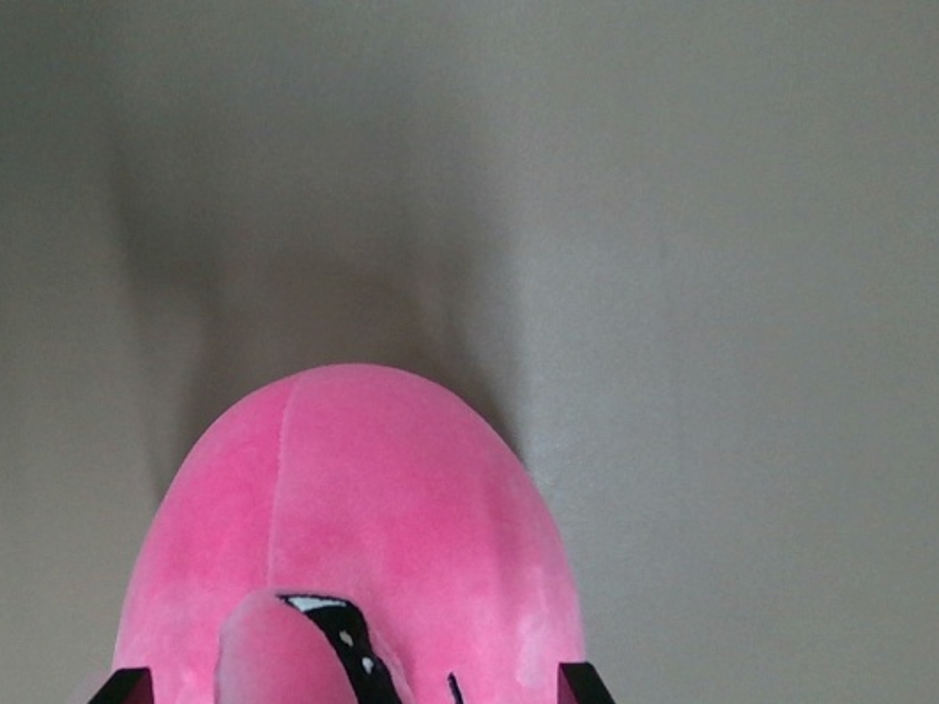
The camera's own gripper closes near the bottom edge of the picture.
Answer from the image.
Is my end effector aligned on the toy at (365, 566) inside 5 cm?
yes

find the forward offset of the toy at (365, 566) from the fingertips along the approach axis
Estimated 1.1 cm.

